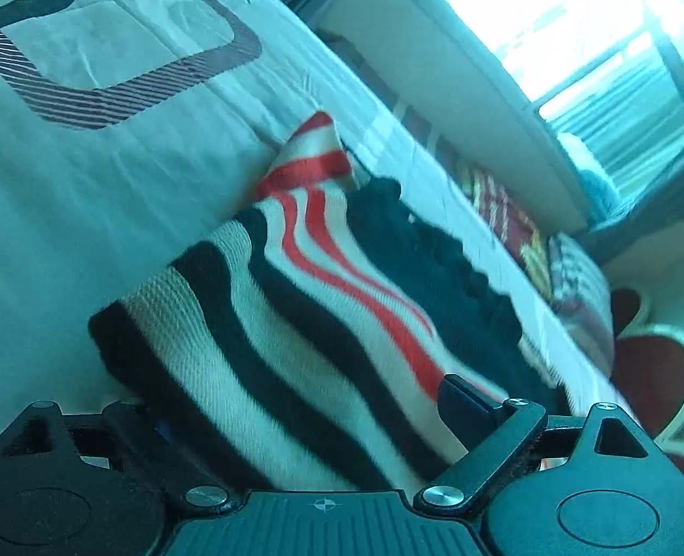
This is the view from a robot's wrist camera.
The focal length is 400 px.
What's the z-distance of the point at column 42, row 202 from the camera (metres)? 0.112 metres
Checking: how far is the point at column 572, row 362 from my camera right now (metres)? 0.486 metres
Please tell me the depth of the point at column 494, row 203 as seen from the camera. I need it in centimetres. 138.4 centimetres
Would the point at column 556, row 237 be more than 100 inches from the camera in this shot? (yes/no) no
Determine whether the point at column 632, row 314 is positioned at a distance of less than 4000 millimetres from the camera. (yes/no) yes
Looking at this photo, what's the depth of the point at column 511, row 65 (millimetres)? 1643 millimetres
